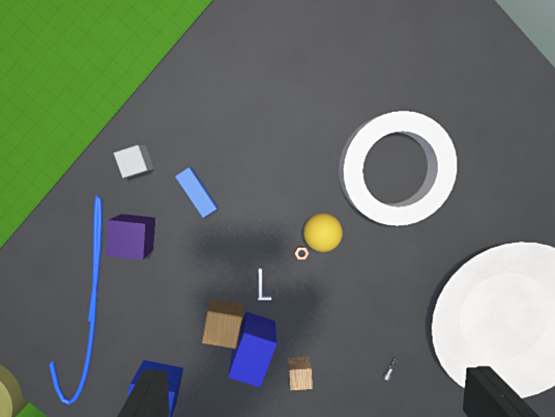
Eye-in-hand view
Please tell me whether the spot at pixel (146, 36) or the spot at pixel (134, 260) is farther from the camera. The spot at pixel (146, 36)
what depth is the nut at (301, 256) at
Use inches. 16.1 inches
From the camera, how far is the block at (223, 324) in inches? 15.1 inches
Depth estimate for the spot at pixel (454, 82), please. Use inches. 15.4 inches
